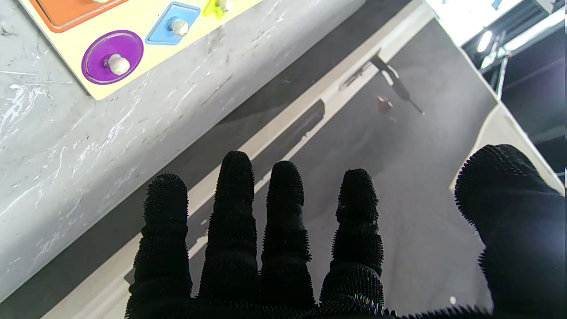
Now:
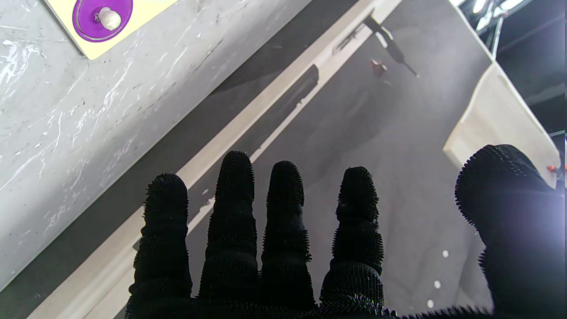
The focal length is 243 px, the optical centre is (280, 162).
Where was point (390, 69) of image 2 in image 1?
[396, 106]
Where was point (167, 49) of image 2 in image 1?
[175, 86]
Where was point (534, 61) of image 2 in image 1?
[540, 100]
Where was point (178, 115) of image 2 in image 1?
[183, 144]
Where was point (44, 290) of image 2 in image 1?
out of view
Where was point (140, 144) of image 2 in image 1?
[142, 172]
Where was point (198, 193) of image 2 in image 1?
[196, 224]
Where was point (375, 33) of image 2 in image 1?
[382, 72]
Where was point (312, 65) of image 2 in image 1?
[319, 100]
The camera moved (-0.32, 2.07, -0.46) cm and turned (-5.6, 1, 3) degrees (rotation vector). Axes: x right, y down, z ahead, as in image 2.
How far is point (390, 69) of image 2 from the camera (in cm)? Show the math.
Match in image 1: (396, 106)
Lens distortion: small
Without the rotation = (396, 106) rotated by (5.6, -1, -3) degrees = (390, 75)
Disparity in y = 75 - 69 = 6 px, too small to triangulate
Depth ≈ 75.1 cm
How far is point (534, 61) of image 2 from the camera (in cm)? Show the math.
Match in image 1: (540, 100)
Lens distortion: too large to triangulate
Depth ≈ 303.1 cm
